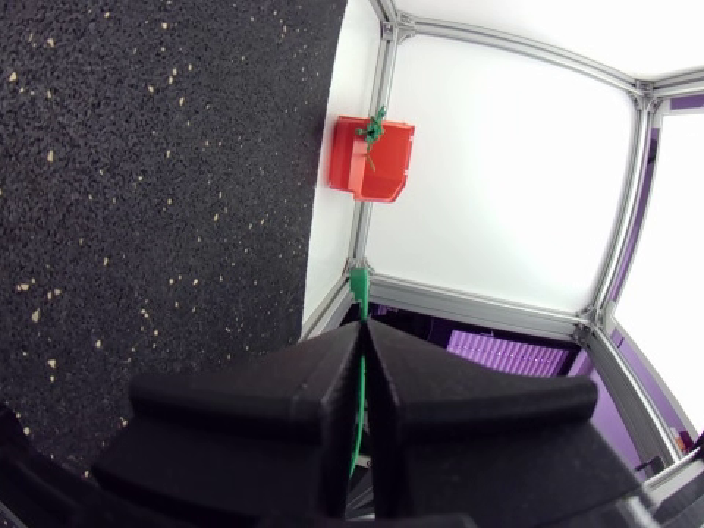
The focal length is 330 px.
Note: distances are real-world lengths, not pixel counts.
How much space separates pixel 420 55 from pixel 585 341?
36.72 inches

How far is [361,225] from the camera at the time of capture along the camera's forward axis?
888 millimetres

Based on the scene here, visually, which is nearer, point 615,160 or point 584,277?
point 615,160

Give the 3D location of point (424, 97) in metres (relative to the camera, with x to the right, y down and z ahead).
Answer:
(0.185, -0.424, 0.761)

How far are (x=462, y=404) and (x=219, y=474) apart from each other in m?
0.032

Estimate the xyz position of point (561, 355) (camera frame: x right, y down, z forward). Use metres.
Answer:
(1.896, 0.877, 2.537)

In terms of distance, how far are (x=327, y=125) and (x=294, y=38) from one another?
213 millimetres

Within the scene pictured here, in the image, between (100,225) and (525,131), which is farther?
(525,131)

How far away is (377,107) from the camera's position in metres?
0.769

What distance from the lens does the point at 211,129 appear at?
0.234 metres

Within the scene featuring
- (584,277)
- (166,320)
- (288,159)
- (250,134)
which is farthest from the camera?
(584,277)

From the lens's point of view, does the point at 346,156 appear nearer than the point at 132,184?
No

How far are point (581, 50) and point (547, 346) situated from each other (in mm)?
2620

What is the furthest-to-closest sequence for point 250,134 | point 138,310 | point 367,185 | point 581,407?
point 367,185 > point 250,134 > point 138,310 > point 581,407

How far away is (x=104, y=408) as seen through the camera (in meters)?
0.170

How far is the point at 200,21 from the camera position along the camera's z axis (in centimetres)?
17.2

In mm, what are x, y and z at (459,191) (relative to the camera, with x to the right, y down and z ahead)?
(281, -187, 821)

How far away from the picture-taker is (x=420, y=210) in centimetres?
86.6

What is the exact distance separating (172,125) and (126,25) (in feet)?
0.267

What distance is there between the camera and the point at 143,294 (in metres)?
0.203

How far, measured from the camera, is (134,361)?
0.201 m

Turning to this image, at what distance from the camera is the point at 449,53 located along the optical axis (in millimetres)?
702

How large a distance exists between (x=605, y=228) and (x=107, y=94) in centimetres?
104.2
